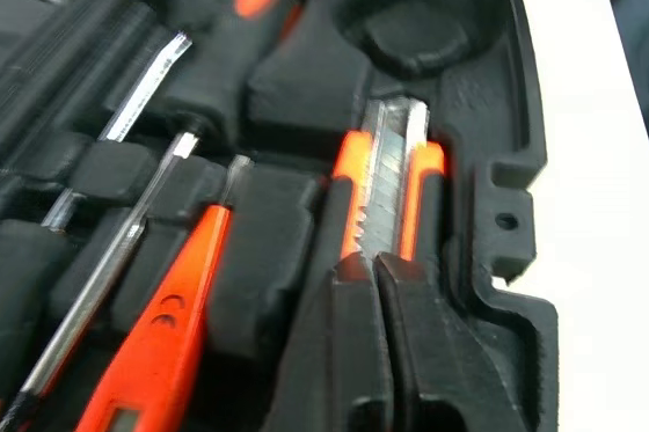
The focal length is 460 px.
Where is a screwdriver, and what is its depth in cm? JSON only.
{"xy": [112, 278], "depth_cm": 10.2}
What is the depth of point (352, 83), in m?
0.14
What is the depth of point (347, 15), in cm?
15.9
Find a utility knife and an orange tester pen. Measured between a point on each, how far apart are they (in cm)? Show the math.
Utility knife: pixel (385, 185), depth ≈ 11.8 cm
Orange tester pen: pixel (146, 398), depth ≈ 8.2 cm
Offset across the image ≈ 6.4 cm
Depth offset = 11.8 - 8.2 = 3.6 cm
Distance = √(offset across the image² + depth offset²) = √(6.4² + 3.6²) = 7.3 cm
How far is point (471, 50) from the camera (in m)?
0.15
